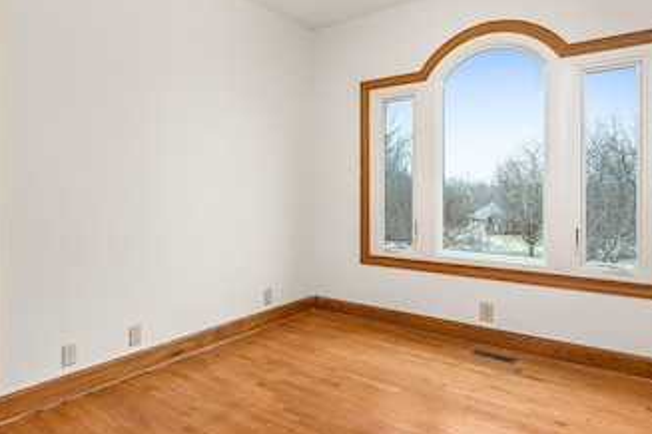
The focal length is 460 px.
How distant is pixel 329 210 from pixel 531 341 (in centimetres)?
194

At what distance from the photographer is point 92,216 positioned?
2.60 metres

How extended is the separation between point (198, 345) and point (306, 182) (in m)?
1.86

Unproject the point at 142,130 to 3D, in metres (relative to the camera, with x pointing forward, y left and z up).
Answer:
(2.86, 1.23, 0.58)

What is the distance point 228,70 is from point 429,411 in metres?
2.75

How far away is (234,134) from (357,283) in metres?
1.76

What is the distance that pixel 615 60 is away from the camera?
10.1 ft

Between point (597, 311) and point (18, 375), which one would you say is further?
point (597, 311)

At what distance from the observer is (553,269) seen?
11.1 feet

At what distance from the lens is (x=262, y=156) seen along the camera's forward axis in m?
3.92

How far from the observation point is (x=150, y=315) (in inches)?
118

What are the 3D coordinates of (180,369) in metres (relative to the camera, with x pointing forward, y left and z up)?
(3.01, 0.99, -0.99)

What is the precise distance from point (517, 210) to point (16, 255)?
10.8 feet

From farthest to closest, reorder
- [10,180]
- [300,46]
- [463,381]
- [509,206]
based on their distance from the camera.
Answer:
[300,46], [509,206], [463,381], [10,180]

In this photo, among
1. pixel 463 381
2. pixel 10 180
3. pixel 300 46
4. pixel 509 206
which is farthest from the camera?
pixel 300 46

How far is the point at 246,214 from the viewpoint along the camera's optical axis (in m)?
3.79

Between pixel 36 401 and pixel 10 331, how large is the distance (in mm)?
412

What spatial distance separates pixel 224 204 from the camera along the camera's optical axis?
3.58 metres

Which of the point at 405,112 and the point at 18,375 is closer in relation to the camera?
the point at 18,375

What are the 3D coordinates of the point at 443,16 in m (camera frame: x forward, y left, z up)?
(3.67, -0.92, 1.64)

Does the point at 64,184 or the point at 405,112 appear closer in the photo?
the point at 64,184

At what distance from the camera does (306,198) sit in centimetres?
447

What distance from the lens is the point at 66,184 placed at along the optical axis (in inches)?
96.5
